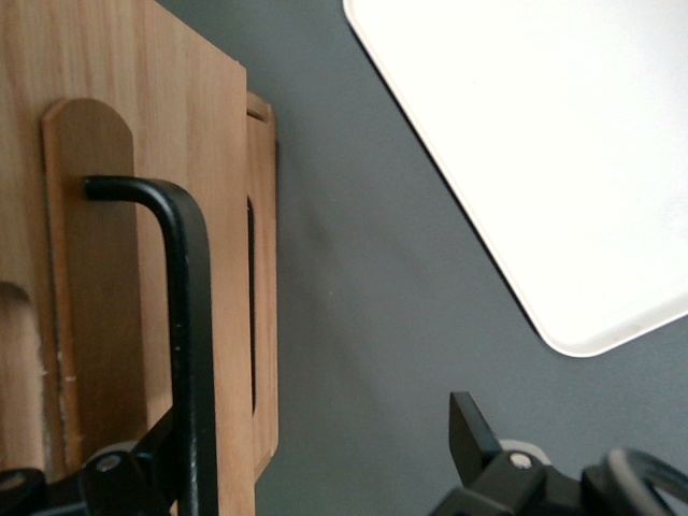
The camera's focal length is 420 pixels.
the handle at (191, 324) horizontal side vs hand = left
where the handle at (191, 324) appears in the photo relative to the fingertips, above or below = above
